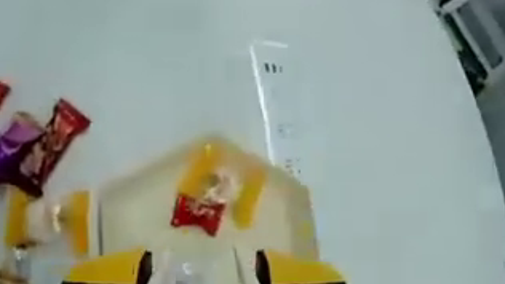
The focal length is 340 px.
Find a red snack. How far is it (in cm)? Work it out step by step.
Position in the image: (203, 214)
Edge pixels: (175, 208), (220, 220)
Size in pixels = √((220 - 175)² + (220 - 208)²) = 47 px
True size ≈ 4.2 cm
Depth = focal length × true size / size in pixels = 340 × 4.2 / 47 = 30.4 cm
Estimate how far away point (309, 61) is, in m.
0.450
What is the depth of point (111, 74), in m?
0.339
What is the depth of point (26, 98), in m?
0.295
